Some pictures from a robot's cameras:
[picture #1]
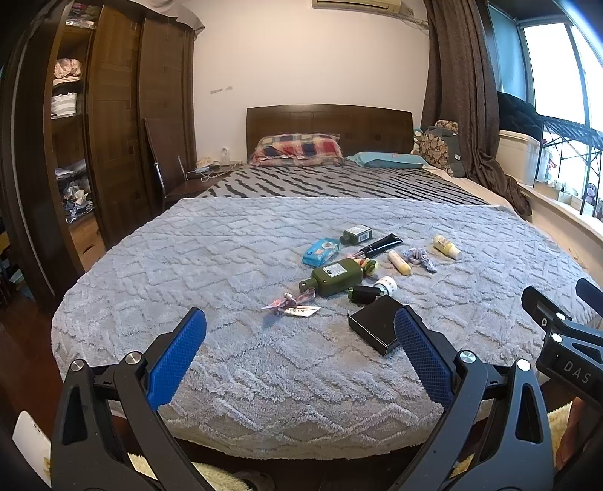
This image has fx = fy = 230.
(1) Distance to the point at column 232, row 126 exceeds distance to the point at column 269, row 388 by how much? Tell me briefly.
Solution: Something like 1620 millimeters.
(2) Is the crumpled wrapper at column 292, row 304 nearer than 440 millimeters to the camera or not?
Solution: yes
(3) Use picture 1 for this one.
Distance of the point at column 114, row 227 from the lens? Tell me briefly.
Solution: I'd say 1068 millimeters.
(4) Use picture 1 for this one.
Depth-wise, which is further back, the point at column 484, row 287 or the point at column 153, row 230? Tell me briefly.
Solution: Looks like the point at column 153, row 230.
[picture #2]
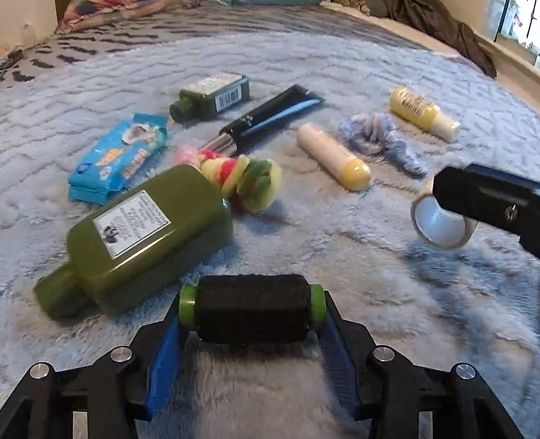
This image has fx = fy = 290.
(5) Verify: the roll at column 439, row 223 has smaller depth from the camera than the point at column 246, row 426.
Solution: no
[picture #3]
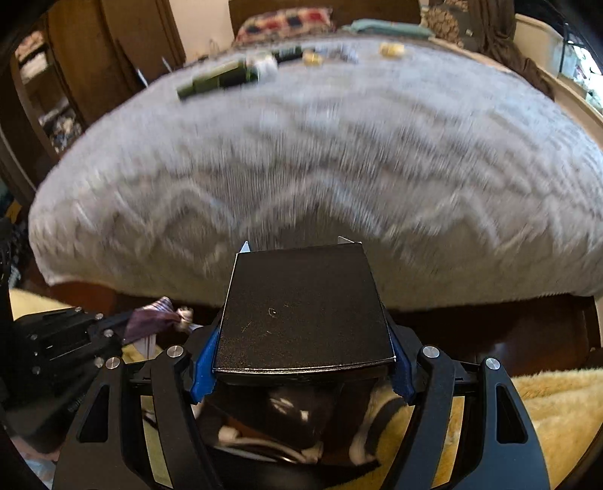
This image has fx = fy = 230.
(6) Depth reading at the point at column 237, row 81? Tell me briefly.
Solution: The point at column 237, row 81 sits about 211 millimeters away.
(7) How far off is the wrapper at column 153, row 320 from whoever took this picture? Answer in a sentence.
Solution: The camera is 133 millimeters from the wrapper at column 153, row 320.
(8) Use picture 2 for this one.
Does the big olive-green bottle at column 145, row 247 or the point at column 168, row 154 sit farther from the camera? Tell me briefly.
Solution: It's the point at column 168, row 154.
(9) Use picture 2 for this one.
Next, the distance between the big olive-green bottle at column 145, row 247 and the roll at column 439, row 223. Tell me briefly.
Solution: Around 130 millimeters.
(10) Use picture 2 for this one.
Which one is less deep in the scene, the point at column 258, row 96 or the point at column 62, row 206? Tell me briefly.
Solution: the point at column 62, row 206
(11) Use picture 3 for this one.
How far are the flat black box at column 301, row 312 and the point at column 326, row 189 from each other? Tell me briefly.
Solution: Roughly 74 millimeters.
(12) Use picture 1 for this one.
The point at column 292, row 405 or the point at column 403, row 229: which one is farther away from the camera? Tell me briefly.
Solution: The point at column 403, row 229, it's more distant.
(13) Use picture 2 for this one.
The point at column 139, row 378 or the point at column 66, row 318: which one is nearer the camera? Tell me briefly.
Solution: The point at column 139, row 378 is closest.
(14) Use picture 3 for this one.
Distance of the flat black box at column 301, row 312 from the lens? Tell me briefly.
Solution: It's about 94 millimeters away.
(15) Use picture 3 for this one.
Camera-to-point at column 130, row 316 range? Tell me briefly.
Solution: Estimated at 122 millimeters.
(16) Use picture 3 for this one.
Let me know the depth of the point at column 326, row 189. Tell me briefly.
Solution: I'd estimate 133 millimeters.
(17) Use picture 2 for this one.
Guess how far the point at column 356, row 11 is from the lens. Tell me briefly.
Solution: Estimated at 1141 millimeters.
